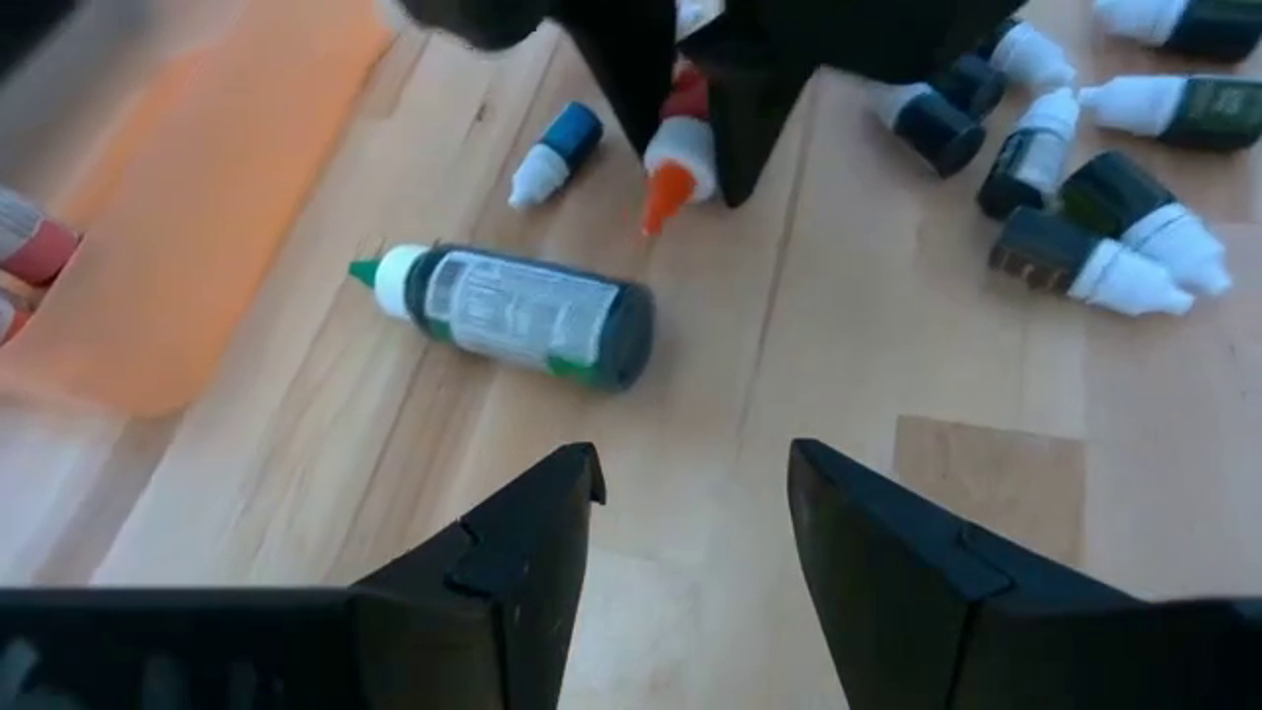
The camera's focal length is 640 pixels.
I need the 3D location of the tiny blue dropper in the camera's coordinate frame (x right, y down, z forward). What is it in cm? (-3.0, -8.0, 24.4)
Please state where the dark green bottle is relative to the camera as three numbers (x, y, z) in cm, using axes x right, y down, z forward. (-3.3, -1.4, 19.1)
